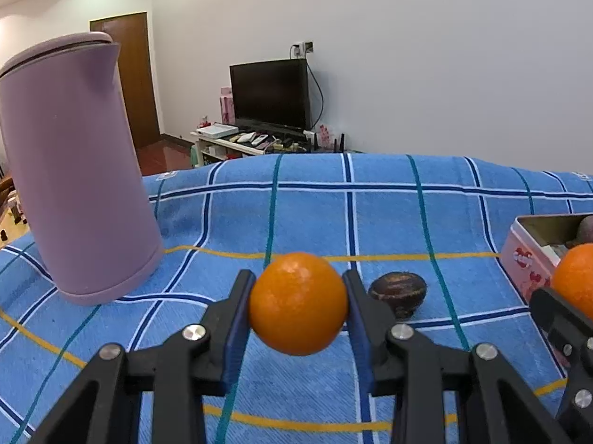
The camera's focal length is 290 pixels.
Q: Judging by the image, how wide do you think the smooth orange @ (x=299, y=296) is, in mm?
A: The smooth orange @ (x=299, y=296): about 34 mm.
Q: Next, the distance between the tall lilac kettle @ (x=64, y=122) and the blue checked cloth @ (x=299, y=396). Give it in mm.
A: approx 243 mm
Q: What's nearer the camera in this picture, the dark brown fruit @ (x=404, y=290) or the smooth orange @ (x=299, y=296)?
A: The smooth orange is nearer.
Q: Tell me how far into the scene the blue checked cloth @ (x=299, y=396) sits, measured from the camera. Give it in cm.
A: It's about 14.1 cm away.
